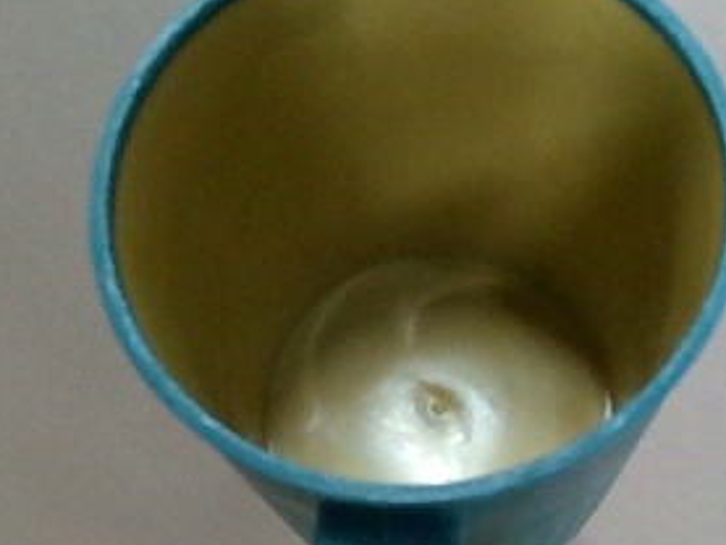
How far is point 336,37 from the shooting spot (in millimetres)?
144

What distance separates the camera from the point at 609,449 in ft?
0.361

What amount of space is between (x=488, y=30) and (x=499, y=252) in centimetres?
5.4

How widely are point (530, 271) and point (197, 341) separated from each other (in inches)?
2.54

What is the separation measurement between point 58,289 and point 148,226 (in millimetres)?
211

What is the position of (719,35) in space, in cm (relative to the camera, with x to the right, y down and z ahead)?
(10.9, -7.2, 30.7)

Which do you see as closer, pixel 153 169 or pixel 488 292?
pixel 153 169

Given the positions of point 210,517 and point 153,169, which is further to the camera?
point 210,517

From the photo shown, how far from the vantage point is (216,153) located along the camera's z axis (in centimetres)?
14.8

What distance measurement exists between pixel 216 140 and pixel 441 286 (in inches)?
2.38

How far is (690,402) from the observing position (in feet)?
0.935

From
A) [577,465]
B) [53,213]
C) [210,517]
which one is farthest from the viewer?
[53,213]

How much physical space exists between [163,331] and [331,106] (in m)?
0.043

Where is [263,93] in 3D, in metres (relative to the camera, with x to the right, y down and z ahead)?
(-0.014, -0.025, 0.147)

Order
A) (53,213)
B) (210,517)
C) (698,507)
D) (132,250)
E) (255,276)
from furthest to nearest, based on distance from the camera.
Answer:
(53,213)
(210,517)
(698,507)
(255,276)
(132,250)

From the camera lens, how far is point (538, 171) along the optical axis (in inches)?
6.29

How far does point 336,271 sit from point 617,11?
8.1 centimetres

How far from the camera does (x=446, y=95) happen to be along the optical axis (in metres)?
0.153

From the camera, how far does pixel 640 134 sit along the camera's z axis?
135mm

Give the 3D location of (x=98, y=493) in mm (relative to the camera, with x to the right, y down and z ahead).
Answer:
(-81, 69, 317)

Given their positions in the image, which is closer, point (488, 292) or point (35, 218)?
point (488, 292)

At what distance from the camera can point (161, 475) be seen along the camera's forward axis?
314 mm

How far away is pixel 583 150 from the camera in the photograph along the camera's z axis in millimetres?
149
